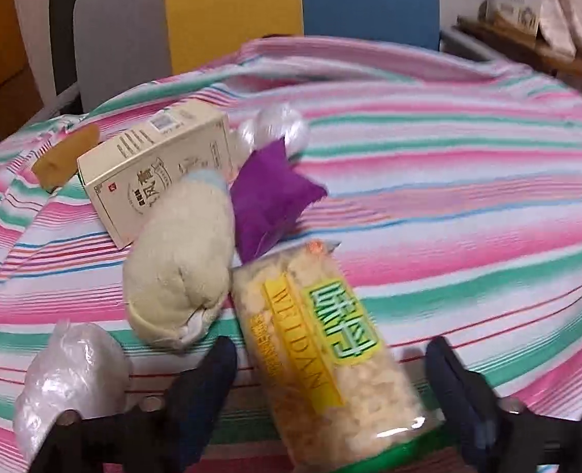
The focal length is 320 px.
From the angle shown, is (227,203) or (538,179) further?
(538,179)

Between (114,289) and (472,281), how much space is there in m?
0.194

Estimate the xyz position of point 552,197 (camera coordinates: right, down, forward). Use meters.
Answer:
(0.191, -0.032, 0.174)

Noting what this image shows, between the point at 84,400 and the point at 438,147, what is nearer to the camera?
the point at 84,400

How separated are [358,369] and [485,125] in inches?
10.60

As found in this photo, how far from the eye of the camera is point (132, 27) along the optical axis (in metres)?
0.698

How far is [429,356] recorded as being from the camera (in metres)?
0.097

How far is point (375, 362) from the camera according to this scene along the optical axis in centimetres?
9.8

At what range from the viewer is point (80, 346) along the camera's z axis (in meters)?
0.098

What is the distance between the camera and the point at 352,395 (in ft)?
0.303

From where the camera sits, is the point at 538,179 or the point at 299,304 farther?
the point at 538,179

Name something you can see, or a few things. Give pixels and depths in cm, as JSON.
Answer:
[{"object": "snack packet", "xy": [331, 358], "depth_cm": 10.2}, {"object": "striped bench cloth", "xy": [517, 223], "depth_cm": 16.1}, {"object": "cream plush", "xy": [180, 265], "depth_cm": 10.8}]

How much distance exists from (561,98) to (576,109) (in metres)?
0.044

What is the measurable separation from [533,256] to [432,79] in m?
0.356

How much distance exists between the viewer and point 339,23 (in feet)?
2.248

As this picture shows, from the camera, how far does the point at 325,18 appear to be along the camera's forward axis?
2.232 feet

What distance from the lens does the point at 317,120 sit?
0.266 m

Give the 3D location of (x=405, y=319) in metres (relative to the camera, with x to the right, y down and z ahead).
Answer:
(0.051, 0.037, 0.131)
